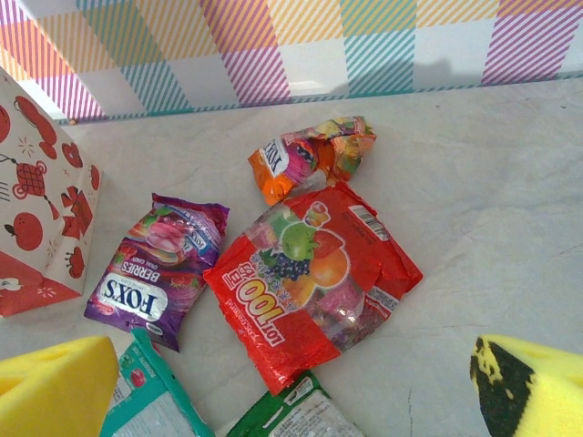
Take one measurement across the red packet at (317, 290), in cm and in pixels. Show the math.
Real size ≈ 14.4 cm
Opposite edges: (265, 213), (354, 344)
Size in pixels = sqrt((354 - 265)^2 + (344 - 213)^2) = 158 px
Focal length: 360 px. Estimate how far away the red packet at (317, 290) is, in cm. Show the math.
Distance from the camera = focal length * real size / size in pixels = 360 * 14.4 / 158 = 32.8 cm
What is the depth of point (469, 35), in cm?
42.7
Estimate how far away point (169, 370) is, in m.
0.333
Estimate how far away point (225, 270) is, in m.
0.333
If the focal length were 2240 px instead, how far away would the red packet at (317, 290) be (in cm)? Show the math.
Distance from the camera = focal length * real size / size in pixels = 2240 * 14.4 / 158 = 204.2 cm
